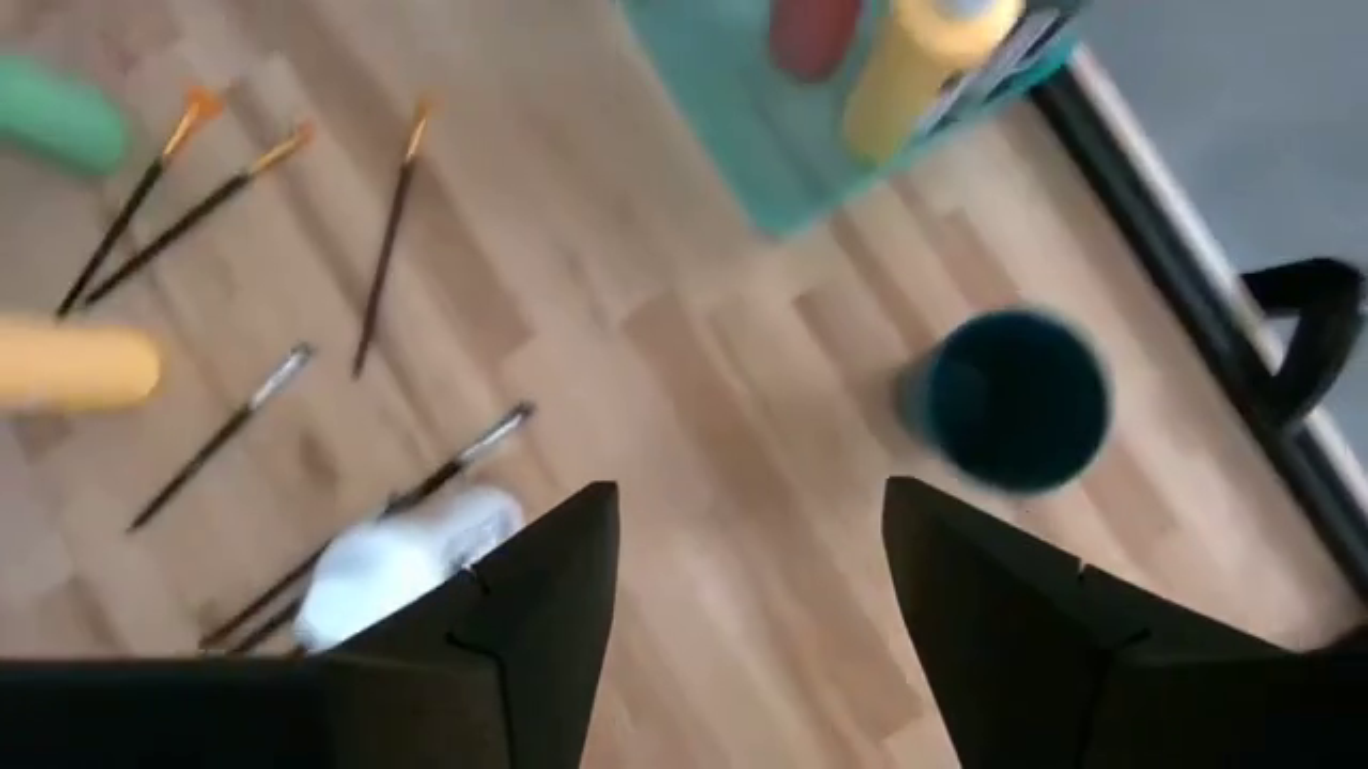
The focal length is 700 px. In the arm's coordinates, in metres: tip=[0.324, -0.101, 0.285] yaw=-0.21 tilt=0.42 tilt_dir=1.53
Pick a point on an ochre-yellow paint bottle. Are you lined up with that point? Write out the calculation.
Ochre-yellow paint bottle: at (73, 366)
Going straight down, the gripper lands at: (754, 444)
Offset right in the picture ~ -0.352 m
Offset up in the picture ~ 0.039 m
Picture right, in the arm's axes = (cos(yaw), sin(yaw)) = (cos(-0.21), sin(-0.21)) = (0.978, -0.208)
Picture up, in the arm's axes = (-sin(yaw), cos(yaw)) = (0.208, 0.978)
Move = offset right * picture right + offset up * picture up = -0.352 * (0.978, -0.208) + 0.039 * (0.208, 0.978) = (-0.336, 0.111) m
Target = tip + move = (0.324, -0.101) + (-0.336, 0.111) = (-0.012, 0.010) m
Distance to move = sqrt((-0.336)**2 + 0.111**2) = 0.354 m
Lined up (within 0.02 m)? 0.354 >= 0.02, so no
